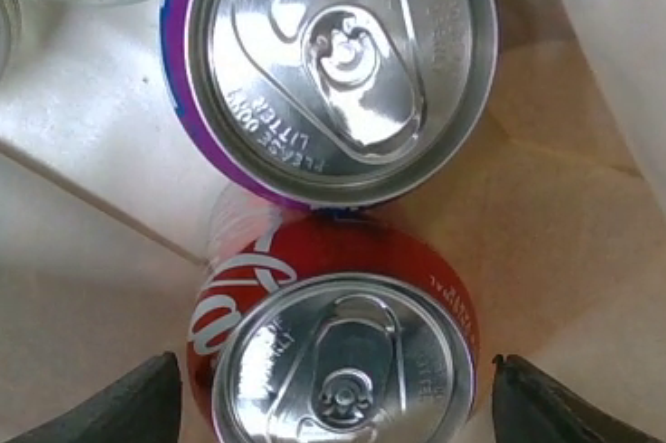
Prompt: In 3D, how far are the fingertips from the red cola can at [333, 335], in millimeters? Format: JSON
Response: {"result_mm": 13}

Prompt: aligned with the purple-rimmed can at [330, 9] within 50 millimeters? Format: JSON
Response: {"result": false}

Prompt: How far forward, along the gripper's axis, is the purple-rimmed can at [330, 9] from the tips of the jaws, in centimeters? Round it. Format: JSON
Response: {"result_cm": 3}

